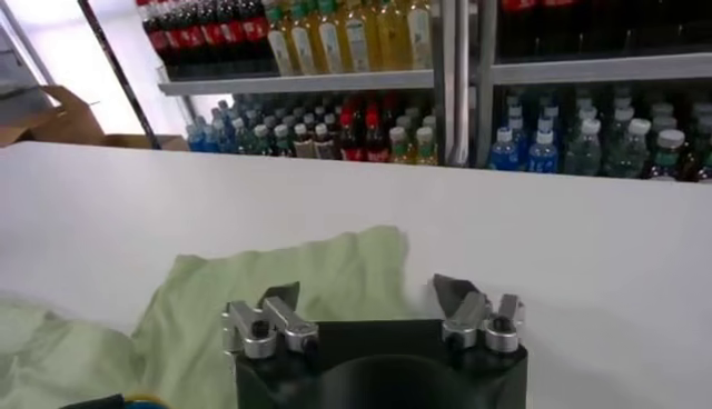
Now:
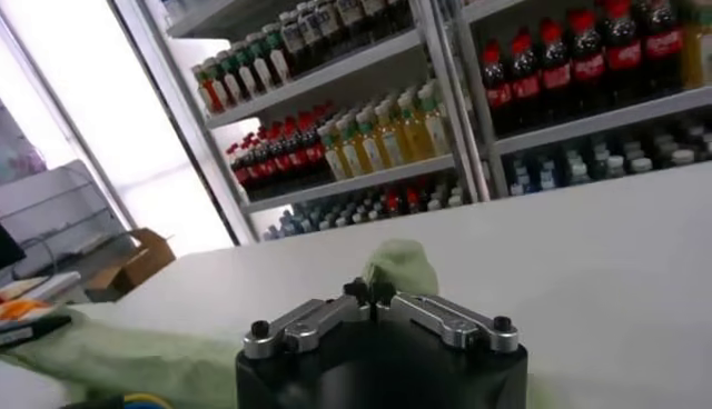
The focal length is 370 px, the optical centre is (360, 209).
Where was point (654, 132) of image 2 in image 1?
[693, 97]
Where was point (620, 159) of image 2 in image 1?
[646, 125]
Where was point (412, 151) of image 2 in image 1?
[383, 55]
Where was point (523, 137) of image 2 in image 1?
[534, 66]
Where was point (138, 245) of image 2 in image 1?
[56, 105]
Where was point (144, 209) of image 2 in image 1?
[59, 61]
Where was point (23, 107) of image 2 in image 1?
out of view
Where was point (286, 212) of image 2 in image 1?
[221, 103]
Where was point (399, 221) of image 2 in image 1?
[314, 170]
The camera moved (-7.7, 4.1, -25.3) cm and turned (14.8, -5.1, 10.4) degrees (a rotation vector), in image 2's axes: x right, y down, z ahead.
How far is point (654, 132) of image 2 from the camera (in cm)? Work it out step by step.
Match in image 1: (693, 97)
Lens distortion: small
With the camera's turn undone = (693, 97) rotated by (-14.8, 5.1, -10.4) degrees = (714, 129)
Disparity in x = 714 − 654 = 60 px
Pixels from centre = 714 − 360 = 354 px
Depth = (focal length × move right − pixels from centre × move ahead) ÷ disparity = (370 × (-7.7) − 354 × (-25.3)) ÷ 60 = (-2849 − (-8956.2)) ÷ 60 = 6107.2 ÷ 60 = 101.8 cm
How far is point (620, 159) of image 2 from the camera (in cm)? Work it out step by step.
Match in image 1: (646, 125)
Lens distortion: small
With the camera's turn undone = (646, 125) rotated by (-14.8, 5.1, -10.4) degrees = (676, 165)
Disparity in x = 676 − 620 = 56 px
Pixels from centre = 676 − 360 = 316 px
Depth = (focal length × move right − pixels from centre × move ahead) ÷ disparity = (370 × (-7.7) − 316 × (-25.3)) ÷ 56 = (-2849 − (-7994.8)) ÷ 56 = 5145.8 ÷ 56 = 91.9 cm
